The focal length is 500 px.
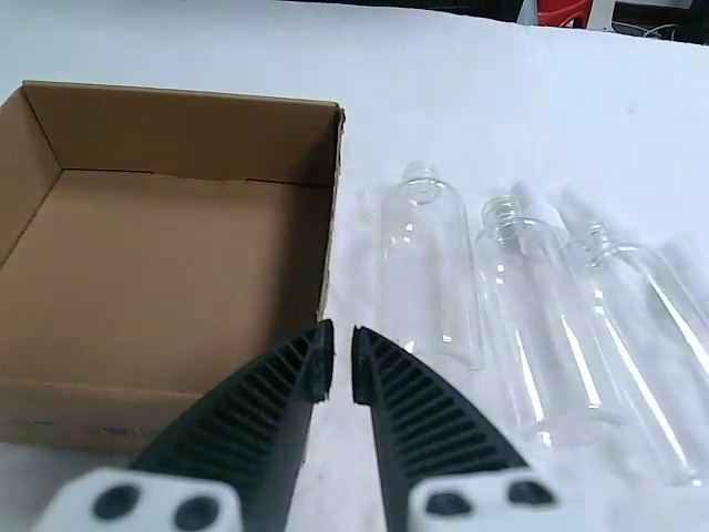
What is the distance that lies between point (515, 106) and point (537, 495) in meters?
0.291

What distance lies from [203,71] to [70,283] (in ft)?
0.606

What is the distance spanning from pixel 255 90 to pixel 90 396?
243mm

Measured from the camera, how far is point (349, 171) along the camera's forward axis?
0.941 feet

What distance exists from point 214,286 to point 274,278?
0.090 feet

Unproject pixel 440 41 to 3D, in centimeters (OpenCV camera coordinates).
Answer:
(6.7, -15.9, 37.0)

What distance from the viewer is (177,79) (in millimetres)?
343

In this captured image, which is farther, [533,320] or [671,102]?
[671,102]

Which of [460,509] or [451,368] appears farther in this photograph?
[451,368]

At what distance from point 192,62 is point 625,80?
0.974 ft

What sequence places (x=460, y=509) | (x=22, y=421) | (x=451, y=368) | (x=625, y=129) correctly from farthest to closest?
(x=625, y=129), (x=451, y=368), (x=22, y=421), (x=460, y=509)

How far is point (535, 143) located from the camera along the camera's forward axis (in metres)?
0.302

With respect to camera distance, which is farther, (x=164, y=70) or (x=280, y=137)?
(x=164, y=70)

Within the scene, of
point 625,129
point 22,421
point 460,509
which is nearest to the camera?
point 460,509

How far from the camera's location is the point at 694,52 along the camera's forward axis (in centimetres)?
36.2

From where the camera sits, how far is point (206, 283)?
232mm

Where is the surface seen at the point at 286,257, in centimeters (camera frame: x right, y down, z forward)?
(-3.0, -0.1, 24.1)

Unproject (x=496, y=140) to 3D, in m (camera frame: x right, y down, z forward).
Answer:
(0.089, -0.071, 0.304)

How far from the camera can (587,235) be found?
0.254 m

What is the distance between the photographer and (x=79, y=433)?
0.546 feet

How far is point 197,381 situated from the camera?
203mm

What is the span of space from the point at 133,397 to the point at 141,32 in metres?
0.330

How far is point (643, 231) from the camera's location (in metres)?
0.260
